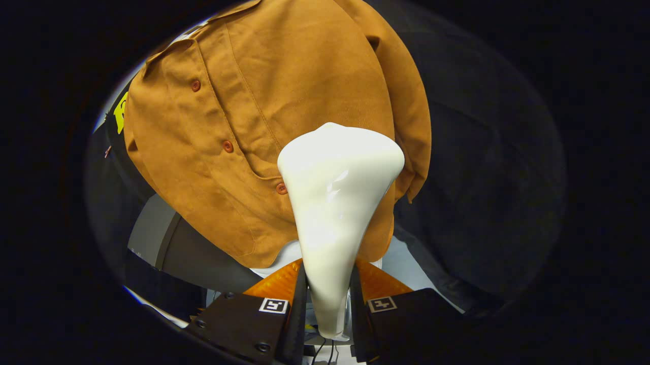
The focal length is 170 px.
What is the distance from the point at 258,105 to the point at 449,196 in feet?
2.27

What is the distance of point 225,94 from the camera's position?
112 mm

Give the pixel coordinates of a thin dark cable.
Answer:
(331, 352)

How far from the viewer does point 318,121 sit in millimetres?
147

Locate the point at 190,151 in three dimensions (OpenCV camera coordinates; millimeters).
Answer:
(-177, -55, 151)

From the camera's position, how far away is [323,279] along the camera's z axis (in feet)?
0.35

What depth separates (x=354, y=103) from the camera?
0.14 m

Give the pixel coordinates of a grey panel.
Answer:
[153, 227]

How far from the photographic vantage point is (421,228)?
0.74m

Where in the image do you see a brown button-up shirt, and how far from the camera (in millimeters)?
(264, 101), 126 millimeters

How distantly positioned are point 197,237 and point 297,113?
31.6cm

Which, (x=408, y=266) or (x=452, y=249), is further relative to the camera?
(x=408, y=266)

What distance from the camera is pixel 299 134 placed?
15.3cm

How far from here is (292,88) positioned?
0.12 m

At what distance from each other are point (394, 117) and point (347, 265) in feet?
0.61

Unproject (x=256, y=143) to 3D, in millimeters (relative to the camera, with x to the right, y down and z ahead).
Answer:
(-75, -54, 154)

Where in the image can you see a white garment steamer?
(335, 192)

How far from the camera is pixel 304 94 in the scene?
0.13 m

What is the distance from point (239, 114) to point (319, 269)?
17.3cm

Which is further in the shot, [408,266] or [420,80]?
[408,266]

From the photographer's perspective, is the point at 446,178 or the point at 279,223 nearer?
the point at 279,223
